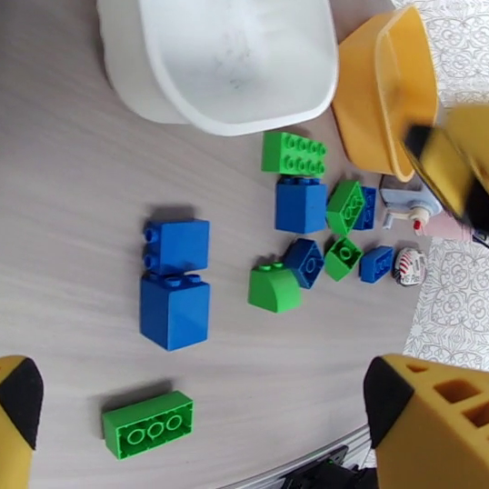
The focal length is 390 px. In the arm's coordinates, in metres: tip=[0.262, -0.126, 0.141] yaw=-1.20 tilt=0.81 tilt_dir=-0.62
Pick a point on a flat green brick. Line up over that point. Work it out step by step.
Flat green brick: at (147, 423)
Where the gripper would land: (29, 281)
Offset right in the image ≈ 0.063 m
Offset up in the image ≈ -0.109 m
Image right, in the arm's axes = (cos(yaw), sin(yaw)) = (cos(-1.20), sin(-1.20)) = (0.362, -0.932)
Image up, in the arm's axes = (-sin(yaw), cos(yaw)) = (0.932, 0.362)
Move = offset right × image right + offset up × image up = 0.063 × (0.362, -0.932) + (-0.109) × (0.932, 0.362) = (-0.079, -0.098) m
Target = tip + move = (0.262, -0.126) + (-0.079, -0.098) = (0.183, -0.224) m
Distance to move = √((-0.079)² + (-0.098)²) = 0.126 m
Lined up already (within 0.02 m)? 0.126 ≥ 0.02, so no
